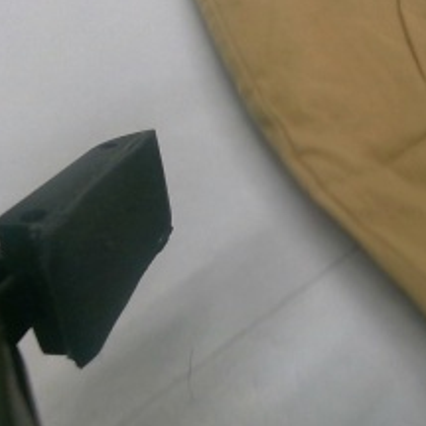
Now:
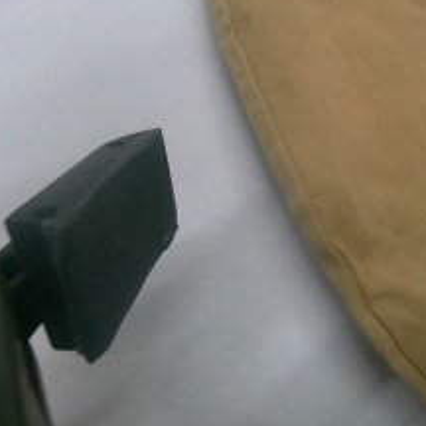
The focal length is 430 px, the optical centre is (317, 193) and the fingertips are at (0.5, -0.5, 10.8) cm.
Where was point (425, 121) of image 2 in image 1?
[362, 40]
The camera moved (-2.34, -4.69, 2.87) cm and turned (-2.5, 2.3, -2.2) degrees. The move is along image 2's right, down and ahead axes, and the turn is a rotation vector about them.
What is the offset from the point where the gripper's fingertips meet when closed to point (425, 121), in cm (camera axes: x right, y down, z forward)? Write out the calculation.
Same point in image 1: (362, 40)
Lens distortion: small
With the camera's turn undone = (362, 40) rotated by (2.5, -2.3, 2.2) degrees = (351, 21)
Parallax in y = 21 - 121 = -100 px
Pixels from centre = 21 - 193 = -172 px
Depth = (focal length · move down - pixels from centre · move ahead) / parallax = (430 · (-4.69) - (-172) · 2.87) / (-100) = (-2016.7 - (-493.64)) / (-100) = -1523.06 / (-100) = 15.2 cm
Right of the camera = (x - centre x) · depth / focal length = (425 - 317) · 15.2 / 430 = 3.8 cm
Down from the camera = (y - centre y) · depth / focal length = (121 - 193) · 15.2 / 430 = -2.5 cm
Offset = (right, down, depth) - fingertips = (3.8, -2.5, 15.2) - (0.5, -0.5, 10.8) = (3.3, -2.0, 4.4) cm
Would the fingertips close on that exact spot? no
